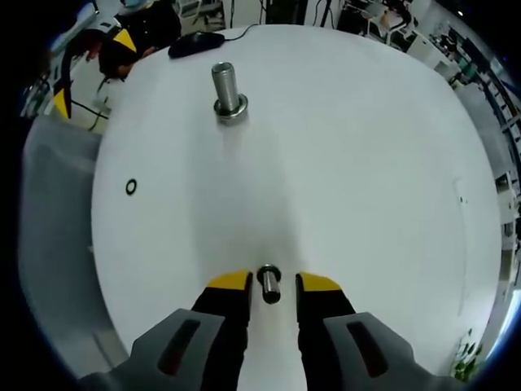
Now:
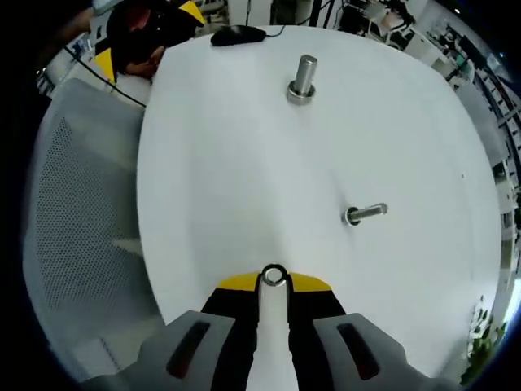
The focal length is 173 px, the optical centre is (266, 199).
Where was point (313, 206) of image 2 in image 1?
[221, 258]
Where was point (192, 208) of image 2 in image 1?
[121, 243]
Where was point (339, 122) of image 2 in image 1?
[278, 145]
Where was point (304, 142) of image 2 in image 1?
[222, 176]
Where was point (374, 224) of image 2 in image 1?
hidden
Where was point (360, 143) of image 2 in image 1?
[304, 174]
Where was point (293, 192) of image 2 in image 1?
[200, 240]
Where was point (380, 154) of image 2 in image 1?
[335, 187]
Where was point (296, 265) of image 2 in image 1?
hidden
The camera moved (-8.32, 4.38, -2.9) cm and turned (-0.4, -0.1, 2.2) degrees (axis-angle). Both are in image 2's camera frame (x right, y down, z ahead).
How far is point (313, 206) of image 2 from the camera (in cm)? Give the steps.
Same point in image 1: (221, 258)
Lens distortion: small
Corrected for the turn = (221, 258) rotated by (0.4, 0.1, -2.2) degrees = (224, 258)
Disparity in x = 224 - 313 = -89 px
Pixels from centre = 224 - 266 = -42 px
Depth = (focal length * move right - pixels from centre * move ahead) / disparity = (173 * (-8.32) - (-42) * (-2.9)) / (-89) = (-1439.36 - 121.8) / (-89) = -1561.16 / (-89) = 17.5 cm
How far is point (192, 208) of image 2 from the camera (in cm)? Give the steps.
Same point in image 1: (121, 243)
Lens distortion: too large to triangulate
Estimated depth ≈ 16.7 cm
